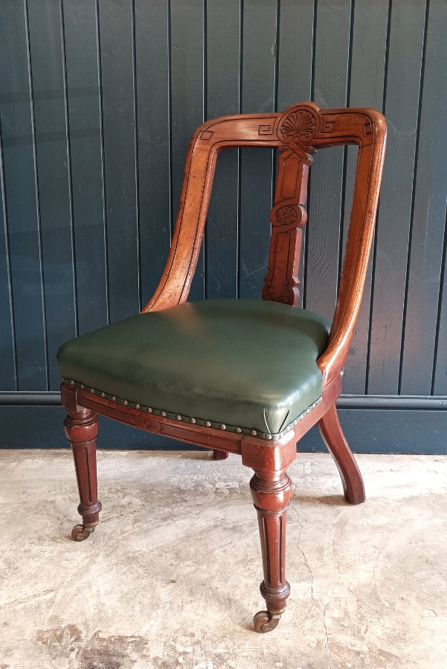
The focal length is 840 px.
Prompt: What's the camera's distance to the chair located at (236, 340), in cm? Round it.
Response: 159 cm

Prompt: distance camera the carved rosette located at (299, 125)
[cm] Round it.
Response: 184 cm

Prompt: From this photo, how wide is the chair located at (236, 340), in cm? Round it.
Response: 52 cm

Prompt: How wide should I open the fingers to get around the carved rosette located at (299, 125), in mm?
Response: 97 mm

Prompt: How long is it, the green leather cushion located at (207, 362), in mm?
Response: 483 mm

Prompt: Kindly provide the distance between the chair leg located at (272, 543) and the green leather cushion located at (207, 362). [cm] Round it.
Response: 35 cm

